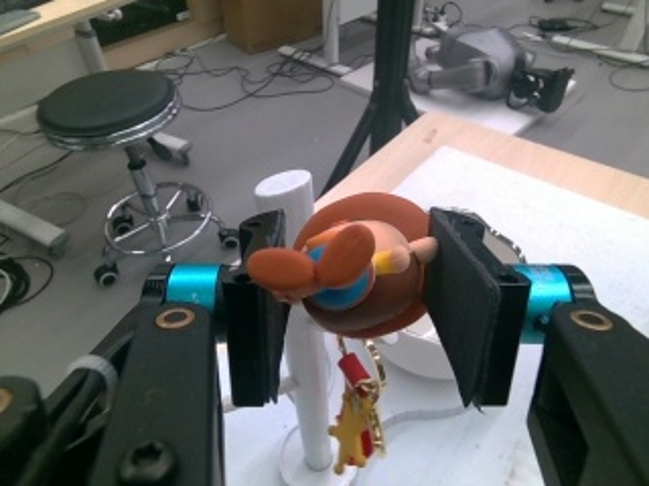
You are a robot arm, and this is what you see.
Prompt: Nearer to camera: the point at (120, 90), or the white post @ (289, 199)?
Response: The white post @ (289, 199)

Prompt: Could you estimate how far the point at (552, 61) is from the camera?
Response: Approx. 2.21 m

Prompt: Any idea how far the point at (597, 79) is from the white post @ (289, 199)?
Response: Approx. 2.44 m

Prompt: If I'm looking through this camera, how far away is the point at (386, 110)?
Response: Approx. 1.42 m

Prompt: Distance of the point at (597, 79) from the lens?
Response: Approx. 2.07 m

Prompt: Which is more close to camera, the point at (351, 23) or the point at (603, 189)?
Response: The point at (603, 189)

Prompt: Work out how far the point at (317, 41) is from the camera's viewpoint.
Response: Approx. 2.45 m

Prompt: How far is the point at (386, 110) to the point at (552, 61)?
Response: Approx. 1.33 m

